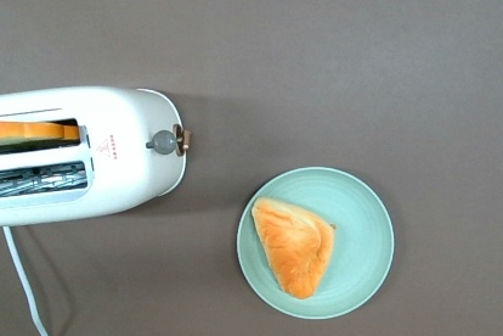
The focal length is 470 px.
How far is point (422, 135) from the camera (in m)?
0.594
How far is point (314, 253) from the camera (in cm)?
57.9
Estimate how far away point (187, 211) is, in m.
0.617
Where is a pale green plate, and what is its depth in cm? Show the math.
Pixel: (332, 194)
Endpoints: (237, 242), (393, 242)
Apparent size = 393 − 237 = 156 px
True size ≈ 19.9 cm
Distance = focal length × true size / apparent size = 470 × 19.9 / 156 = 60.0 cm
